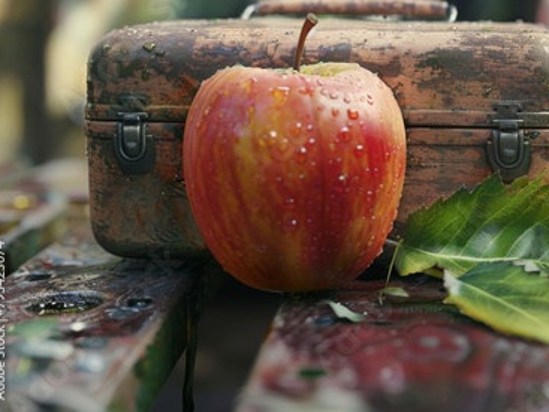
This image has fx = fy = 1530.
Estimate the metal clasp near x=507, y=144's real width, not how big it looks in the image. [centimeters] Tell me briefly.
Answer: Probably around 1.7cm.
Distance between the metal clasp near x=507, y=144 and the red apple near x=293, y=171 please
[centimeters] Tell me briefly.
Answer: Roughly 10.7cm in a straight line.
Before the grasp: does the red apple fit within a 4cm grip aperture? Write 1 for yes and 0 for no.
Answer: 0
